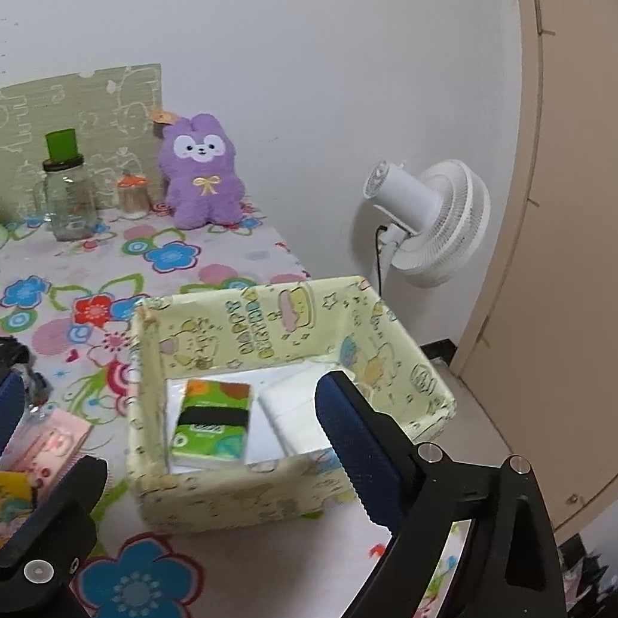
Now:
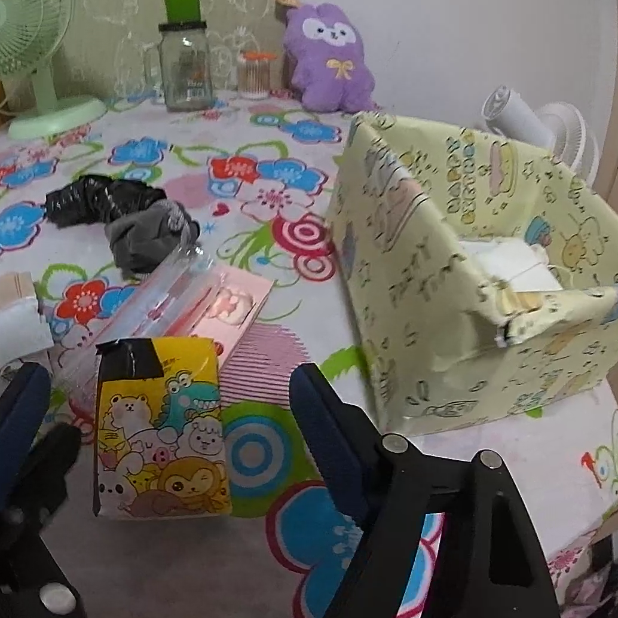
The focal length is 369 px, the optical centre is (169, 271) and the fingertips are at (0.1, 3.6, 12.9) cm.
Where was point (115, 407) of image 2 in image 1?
out of view
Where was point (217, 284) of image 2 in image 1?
[51, 427]
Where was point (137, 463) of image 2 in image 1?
out of view
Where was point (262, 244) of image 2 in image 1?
[96, 387]
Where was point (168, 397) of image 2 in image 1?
[2, 505]
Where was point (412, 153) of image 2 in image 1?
[193, 320]
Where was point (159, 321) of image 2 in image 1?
[9, 455]
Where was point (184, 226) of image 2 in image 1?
[31, 384]
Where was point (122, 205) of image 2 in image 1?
out of view
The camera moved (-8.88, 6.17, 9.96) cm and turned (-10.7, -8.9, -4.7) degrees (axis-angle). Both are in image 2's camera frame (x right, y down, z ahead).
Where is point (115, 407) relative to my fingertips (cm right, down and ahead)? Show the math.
Match in image 1: out of view, so can't triangulate
Estimated depth ≈ 13.4 cm
Right of the camera ≈ -2.1 cm
Down from the camera ≈ 5.2 cm
Offset = (right, down, depth) − fingertips = (-2.1, 5.2, 13.4) − (0.1, 3.6, 12.9) = (-2.2, 1.6, 0.5) cm
Would the fingertips close on that exact spot? maybe
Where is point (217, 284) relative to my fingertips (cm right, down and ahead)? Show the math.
Match in image 1: (51, 427)
Lens distortion: too large to triangulate
Estimated depth ≈ 20.8 cm
Right of the camera = (x − centre x) × depth ÷ focal length = (217 − 169) × 20.8 ÷ 369 = 2.7 cm
Down from the camera = (y − centre y) × depth ÷ focal length = (284 − 271) × 20.8 ÷ 369 = 0.7 cm
Offset = (right, down, depth) − fingertips = (2.7, 0.7, 20.8) − (0.1, 3.6, 12.9) = (2.6, -2.9, 7.9) cm
Would the fingertips close on that exact spot? no
